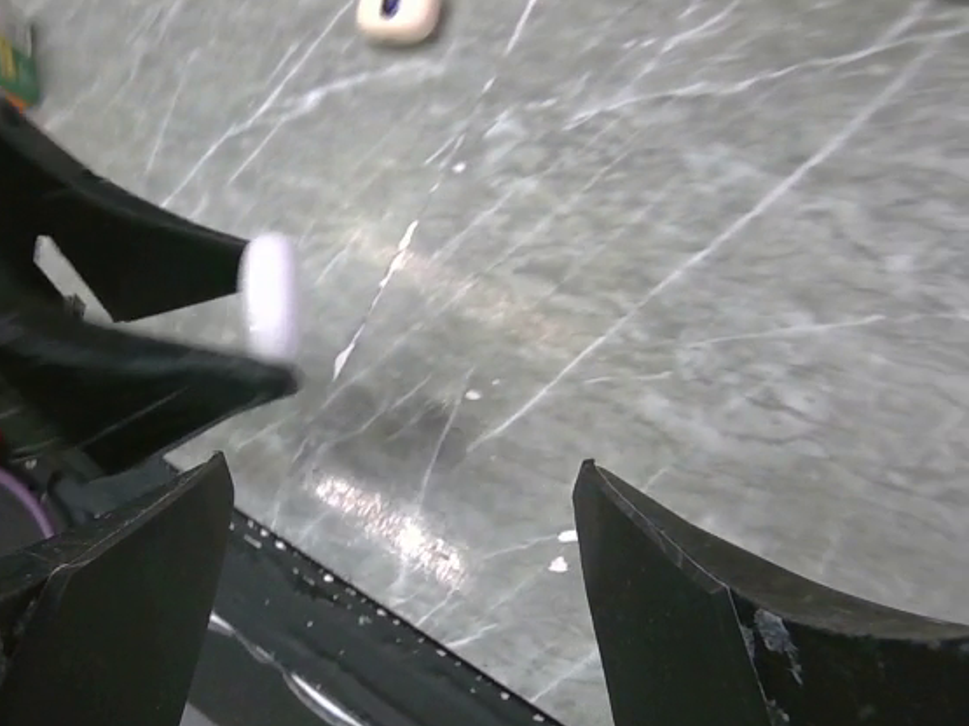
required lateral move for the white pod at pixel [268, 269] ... left
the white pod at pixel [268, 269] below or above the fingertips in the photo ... above
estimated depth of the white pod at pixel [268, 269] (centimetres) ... 25.1
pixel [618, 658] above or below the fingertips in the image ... below
